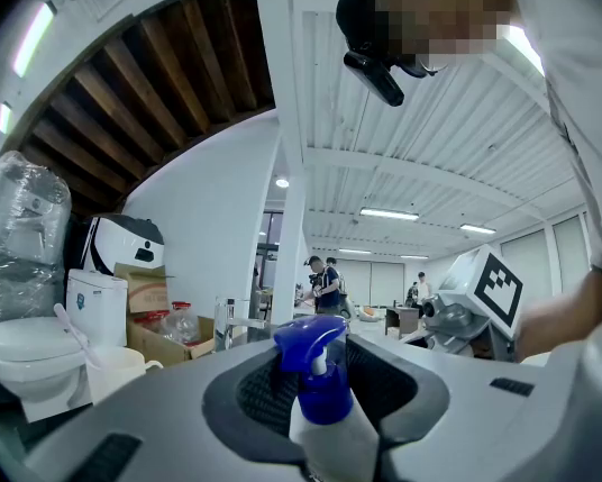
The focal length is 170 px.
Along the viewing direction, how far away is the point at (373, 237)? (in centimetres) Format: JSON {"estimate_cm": 435.1}
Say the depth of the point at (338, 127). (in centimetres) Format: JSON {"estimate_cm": 180.5}
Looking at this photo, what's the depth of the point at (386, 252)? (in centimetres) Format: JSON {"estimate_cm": 419.0}
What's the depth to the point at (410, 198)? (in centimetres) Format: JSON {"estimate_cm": 286.8}
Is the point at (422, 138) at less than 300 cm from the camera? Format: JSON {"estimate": true}
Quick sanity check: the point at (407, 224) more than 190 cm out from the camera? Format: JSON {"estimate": true}
